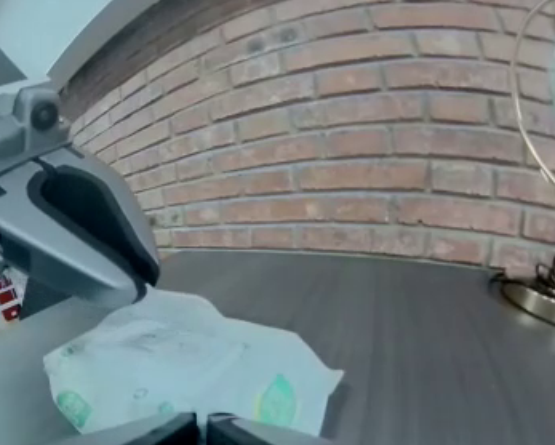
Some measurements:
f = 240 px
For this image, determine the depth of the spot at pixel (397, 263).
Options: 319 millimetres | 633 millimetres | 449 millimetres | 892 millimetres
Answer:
449 millimetres
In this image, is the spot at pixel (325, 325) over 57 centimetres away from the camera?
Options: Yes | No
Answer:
No
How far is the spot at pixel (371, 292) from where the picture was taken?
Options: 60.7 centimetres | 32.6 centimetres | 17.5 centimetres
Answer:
32.6 centimetres
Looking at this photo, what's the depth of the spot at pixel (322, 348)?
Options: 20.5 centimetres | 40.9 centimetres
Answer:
20.5 centimetres
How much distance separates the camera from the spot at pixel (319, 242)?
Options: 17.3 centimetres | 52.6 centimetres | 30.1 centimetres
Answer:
52.6 centimetres
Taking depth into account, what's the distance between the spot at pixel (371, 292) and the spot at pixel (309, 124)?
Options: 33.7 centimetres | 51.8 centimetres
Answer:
33.7 centimetres
